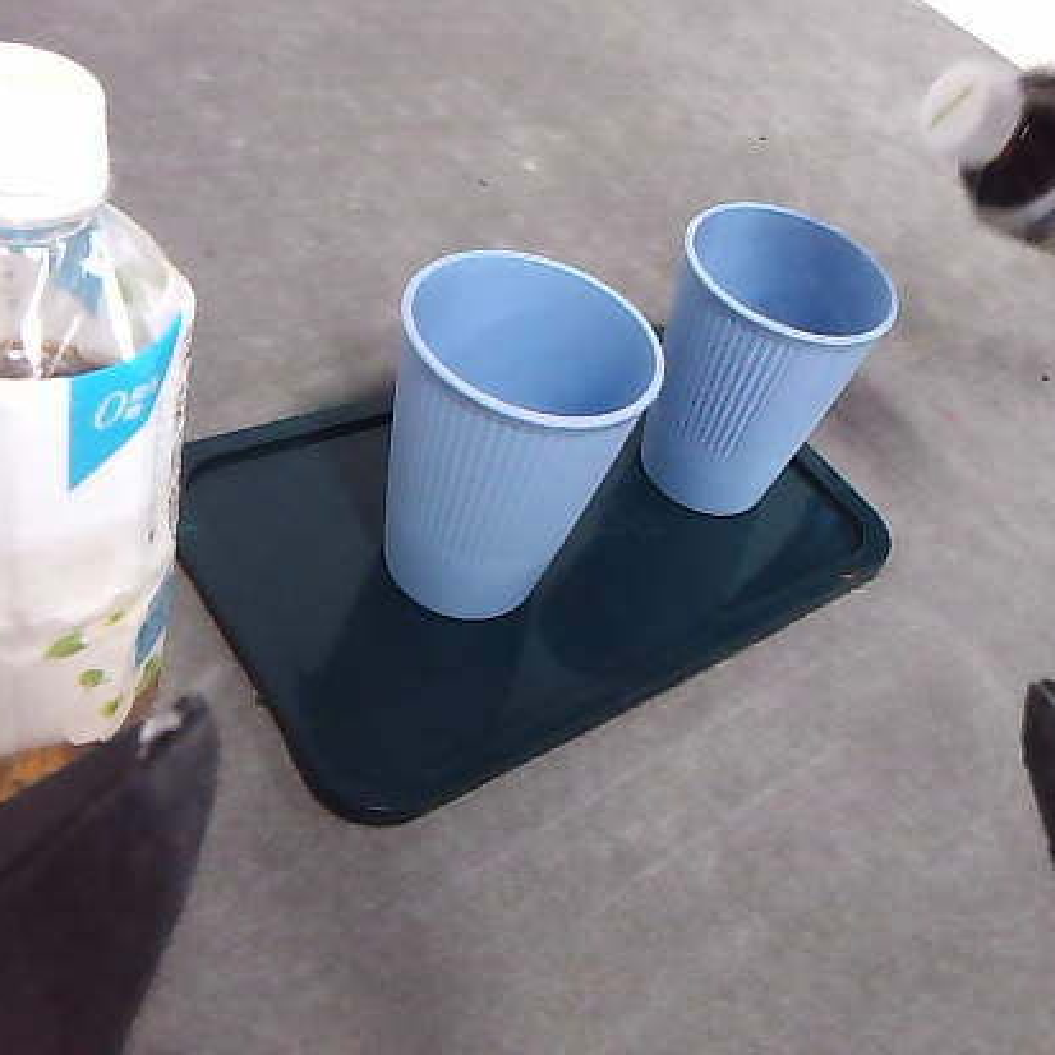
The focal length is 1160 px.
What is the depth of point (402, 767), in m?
0.356
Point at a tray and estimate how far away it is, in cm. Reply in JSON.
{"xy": [404, 708], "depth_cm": 37.0}
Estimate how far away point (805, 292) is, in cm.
46.6
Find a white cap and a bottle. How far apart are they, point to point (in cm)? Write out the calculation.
White cap: pixel (6, 121), depth ≈ 18.7 cm
Bottle: pixel (6, 315), depth ≈ 20.2 cm
Offset across the image ≈ 3.1 cm
Depth offset = 20.2 - 18.7 = 1.5 cm
Distance = √(offset across the image² + depth offset²) = √(3.1² + 1.5²) = 3.4 cm
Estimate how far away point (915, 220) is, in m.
0.741
